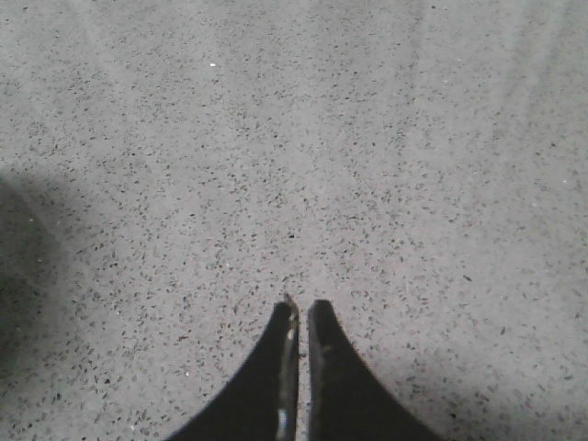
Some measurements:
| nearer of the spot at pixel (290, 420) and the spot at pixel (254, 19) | spot at pixel (290, 420) |
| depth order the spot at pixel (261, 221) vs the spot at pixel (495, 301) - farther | spot at pixel (261, 221) |
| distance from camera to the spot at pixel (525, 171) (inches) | 10.3 |
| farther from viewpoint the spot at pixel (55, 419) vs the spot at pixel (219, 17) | spot at pixel (219, 17) |
